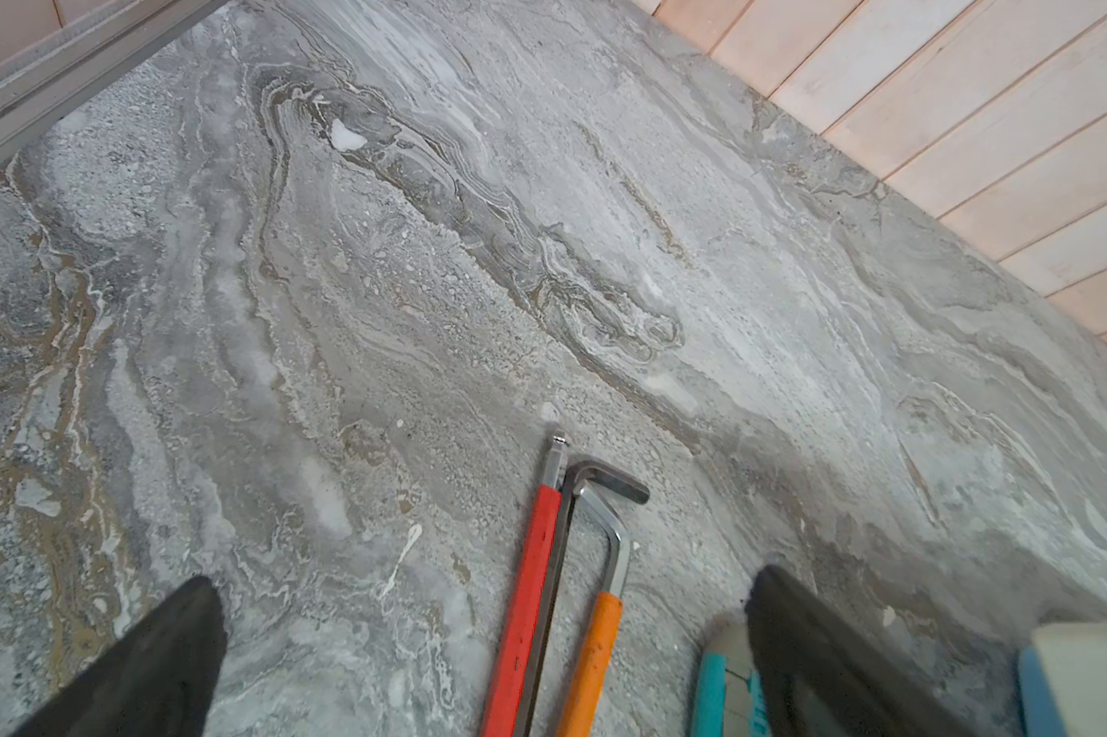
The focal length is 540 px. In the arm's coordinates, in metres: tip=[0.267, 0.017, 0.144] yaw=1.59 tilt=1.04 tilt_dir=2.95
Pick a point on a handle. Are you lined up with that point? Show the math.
Handle: at (587, 687)
Where the gripper would land if lowered vertically: (356, 623)
Offset right in the image ~ 0.092 m
Offset up in the image ~ -0.022 m
Image right, in the arm's axes = (cos(yaw), sin(yaw)) = (cos(1.59), sin(1.59)) = (-0.019, 1.000)
Image up, in the arm's axes = (-sin(yaw), cos(yaw)) = (-1.000, -0.019)
Move = offset right * image right + offset up * image up = 0.092 * (-0.019, 1.000) + (-0.022) * (-1.000, -0.019) = (0.020, 0.092) m
Target = tip + move = (0.267, 0.017) + (0.020, 0.092) = (0.287, 0.109) m
Distance to move = sqrt(0.020**2 + 0.092**2) = 0.094 m
Lined up (within 0.02 m)? 0.094 >= 0.02, so no
